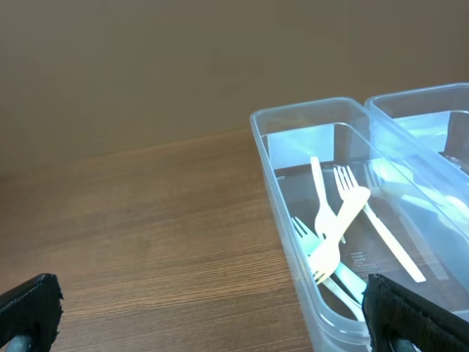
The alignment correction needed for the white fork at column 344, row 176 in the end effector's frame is 17 cm to the right and 11 cm down.
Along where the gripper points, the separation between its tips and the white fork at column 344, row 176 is 30 cm.
